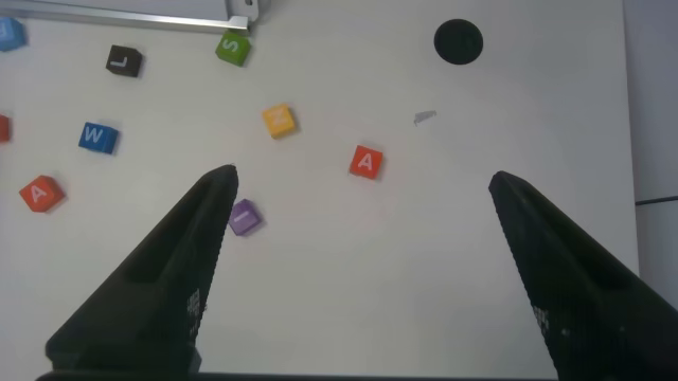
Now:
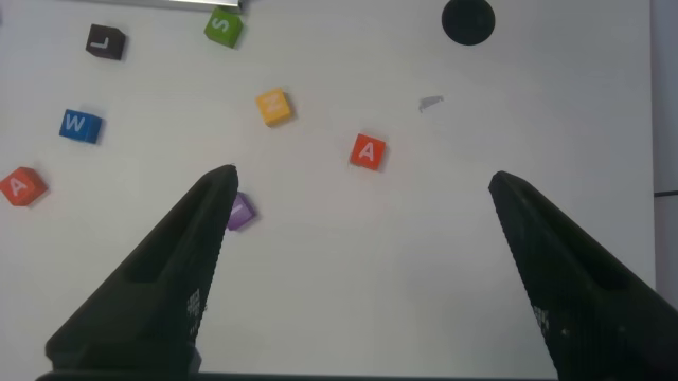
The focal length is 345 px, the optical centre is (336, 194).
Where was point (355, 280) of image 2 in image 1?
[354, 284]
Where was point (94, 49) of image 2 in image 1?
[114, 67]
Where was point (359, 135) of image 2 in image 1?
[358, 147]
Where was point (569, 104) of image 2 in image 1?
[553, 118]
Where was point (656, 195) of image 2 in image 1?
[637, 203]
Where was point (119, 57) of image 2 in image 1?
[136, 75]
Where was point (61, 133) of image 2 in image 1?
[80, 144]
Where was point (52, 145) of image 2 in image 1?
[71, 155]
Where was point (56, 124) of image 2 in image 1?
[76, 135]
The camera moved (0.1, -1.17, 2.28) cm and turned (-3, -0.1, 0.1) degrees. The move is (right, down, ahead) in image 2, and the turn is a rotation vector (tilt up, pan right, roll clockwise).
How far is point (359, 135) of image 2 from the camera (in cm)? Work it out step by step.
Match in image 1: (358, 147)
Lens distortion: small
With the camera's turn undone = (358, 147) rotated by (3, 0.1, -0.1) degrees = (359, 128)
Disparity in y = 128 − 135 = -7 px, too small to triangulate
Estimated depth ≈ 35.2 cm
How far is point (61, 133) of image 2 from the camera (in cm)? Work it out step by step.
Match in image 1: (80, 144)
Lens distortion: small
With the camera's turn undone = (80, 144) rotated by (3, 0.1, -0.1) degrees = (79, 126)
Disparity in x = 79 − 61 = 18 px
Pixels from centre = 79 − 336 = -257 px
Depth = (focal length × move right − pixels from centre × move ahead) / disparity = (345 × 0.1 − (-257) × 2.28) / 18 = (34.5 − (-585.96)) / 18 = 620.46 / 18 = 34.5 cm
